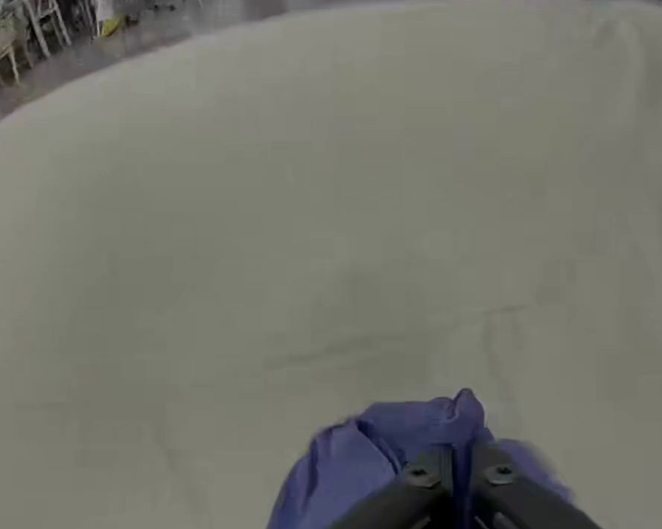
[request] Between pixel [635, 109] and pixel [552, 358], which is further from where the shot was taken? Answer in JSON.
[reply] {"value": "pixel [635, 109]"}
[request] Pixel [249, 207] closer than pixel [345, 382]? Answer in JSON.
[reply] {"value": false}
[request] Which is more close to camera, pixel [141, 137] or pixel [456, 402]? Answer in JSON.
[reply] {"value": "pixel [456, 402]"}
